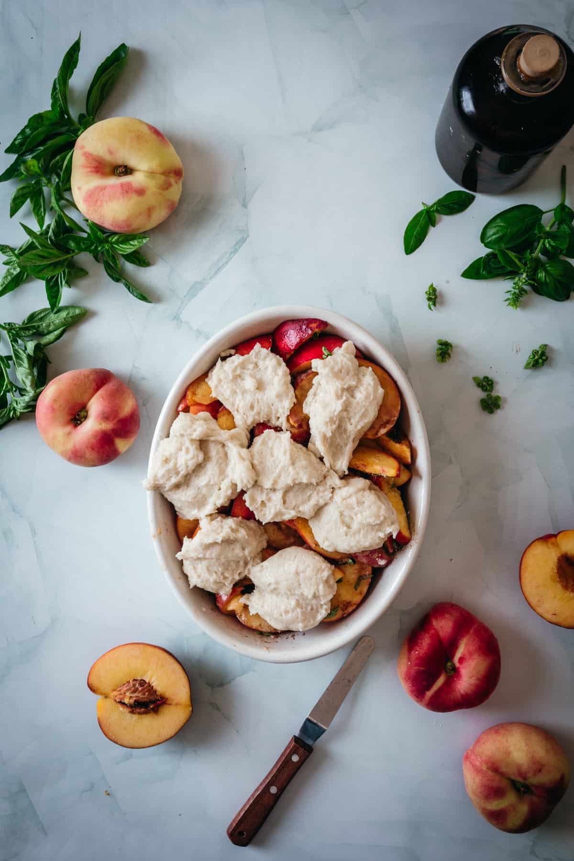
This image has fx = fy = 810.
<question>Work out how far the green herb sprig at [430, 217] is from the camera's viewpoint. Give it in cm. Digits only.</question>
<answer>57.7</answer>
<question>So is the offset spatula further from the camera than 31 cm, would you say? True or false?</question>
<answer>true</answer>
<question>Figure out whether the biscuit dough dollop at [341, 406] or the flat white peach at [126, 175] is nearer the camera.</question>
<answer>biscuit dough dollop</answer>
